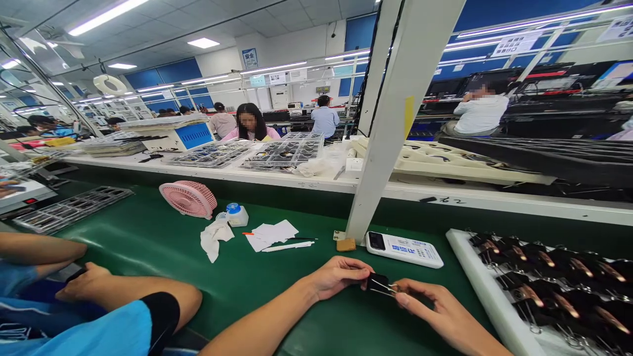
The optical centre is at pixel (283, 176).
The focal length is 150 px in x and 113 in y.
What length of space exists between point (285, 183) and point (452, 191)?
331 millimetres

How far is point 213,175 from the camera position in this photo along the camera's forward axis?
1.617ft

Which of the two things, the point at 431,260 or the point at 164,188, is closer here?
the point at 431,260

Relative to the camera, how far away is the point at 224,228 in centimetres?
51.5

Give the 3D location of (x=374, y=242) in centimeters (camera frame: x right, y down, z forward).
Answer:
(23.3, 22.4, 39.5)

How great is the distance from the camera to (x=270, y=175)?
0.40 m

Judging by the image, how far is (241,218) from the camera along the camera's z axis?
0.51 meters

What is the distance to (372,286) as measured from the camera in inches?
10.16

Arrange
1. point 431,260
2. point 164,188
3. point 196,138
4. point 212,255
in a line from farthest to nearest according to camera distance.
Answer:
point 196,138 > point 164,188 > point 212,255 > point 431,260

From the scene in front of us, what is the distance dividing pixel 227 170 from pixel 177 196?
0.775ft

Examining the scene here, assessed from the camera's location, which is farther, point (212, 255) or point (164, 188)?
point (164, 188)

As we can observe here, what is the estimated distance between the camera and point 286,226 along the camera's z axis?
0.50m

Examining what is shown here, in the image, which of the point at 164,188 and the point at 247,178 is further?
the point at 164,188

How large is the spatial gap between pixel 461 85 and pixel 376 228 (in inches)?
137.57

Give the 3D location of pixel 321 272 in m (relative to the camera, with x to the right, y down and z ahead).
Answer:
(0.073, 0.243, 0.294)

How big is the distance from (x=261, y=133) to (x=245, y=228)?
1.02 metres

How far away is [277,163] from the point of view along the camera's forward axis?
44.8 centimetres

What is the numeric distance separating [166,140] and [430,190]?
0.99 metres

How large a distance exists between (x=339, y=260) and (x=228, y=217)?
0.33 meters

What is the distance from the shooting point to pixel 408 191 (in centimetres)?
30.4

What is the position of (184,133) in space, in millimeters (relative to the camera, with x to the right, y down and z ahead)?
(-446, -256, 697)

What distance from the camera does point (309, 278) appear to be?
297mm

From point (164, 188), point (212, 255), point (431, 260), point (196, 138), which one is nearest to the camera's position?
point (431, 260)
